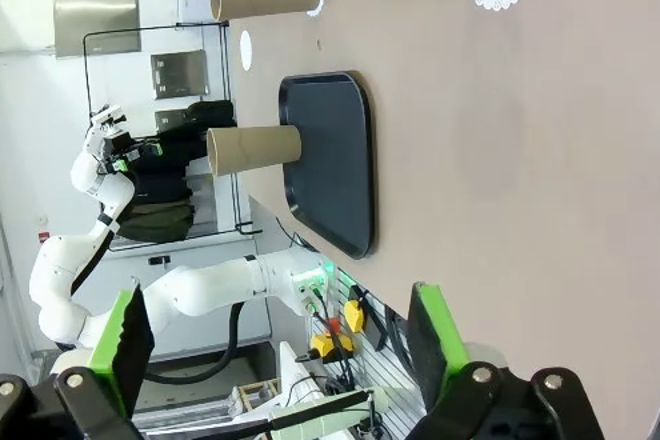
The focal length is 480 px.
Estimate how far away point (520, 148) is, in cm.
36.8
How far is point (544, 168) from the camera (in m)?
0.34
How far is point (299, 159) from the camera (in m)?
0.87
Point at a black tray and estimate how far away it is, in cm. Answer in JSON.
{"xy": [331, 195], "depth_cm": 75.6}
